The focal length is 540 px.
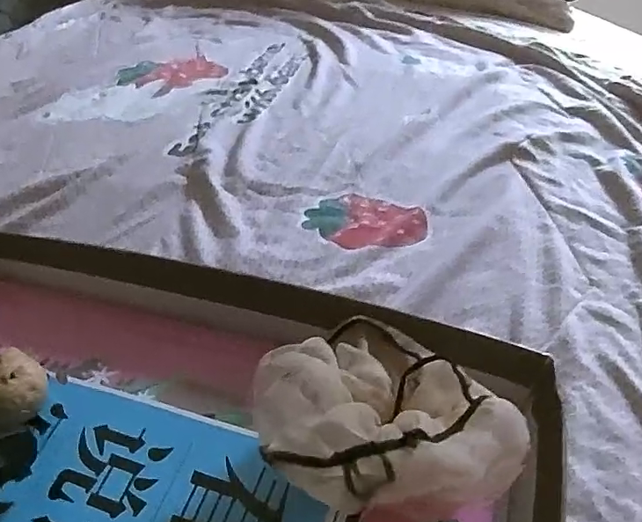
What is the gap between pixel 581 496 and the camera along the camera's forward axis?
18.2cm

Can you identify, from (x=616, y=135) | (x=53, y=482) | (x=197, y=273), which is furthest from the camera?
(x=616, y=135)

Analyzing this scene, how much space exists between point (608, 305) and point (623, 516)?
13.4 centimetres

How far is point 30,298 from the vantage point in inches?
9.95

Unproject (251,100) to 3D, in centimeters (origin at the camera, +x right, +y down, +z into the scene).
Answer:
(-5.8, -13.8, 44.2)

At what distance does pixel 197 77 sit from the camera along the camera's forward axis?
1.592 feet

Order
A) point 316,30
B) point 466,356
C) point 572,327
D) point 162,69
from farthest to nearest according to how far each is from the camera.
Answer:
point 316,30 → point 162,69 → point 572,327 → point 466,356

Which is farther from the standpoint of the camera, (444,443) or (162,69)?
(162,69)

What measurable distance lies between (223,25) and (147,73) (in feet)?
0.597

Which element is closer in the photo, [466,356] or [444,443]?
[444,443]

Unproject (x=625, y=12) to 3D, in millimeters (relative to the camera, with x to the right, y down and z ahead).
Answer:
(1404, -1287, 2106)

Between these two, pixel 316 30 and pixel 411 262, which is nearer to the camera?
pixel 411 262

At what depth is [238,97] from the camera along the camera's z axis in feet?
1.465

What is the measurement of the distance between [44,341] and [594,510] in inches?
10.00

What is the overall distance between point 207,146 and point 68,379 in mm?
210

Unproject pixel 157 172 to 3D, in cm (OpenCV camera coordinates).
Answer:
(-10.8, -6.3, 35.1)

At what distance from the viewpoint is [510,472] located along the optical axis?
13.6 centimetres

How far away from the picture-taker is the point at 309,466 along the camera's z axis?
0.397 feet

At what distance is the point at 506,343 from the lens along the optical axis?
207 millimetres

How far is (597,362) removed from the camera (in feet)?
0.793

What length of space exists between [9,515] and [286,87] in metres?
0.402

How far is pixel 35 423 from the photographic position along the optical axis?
0.639 ft

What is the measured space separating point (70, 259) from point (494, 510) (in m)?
0.225
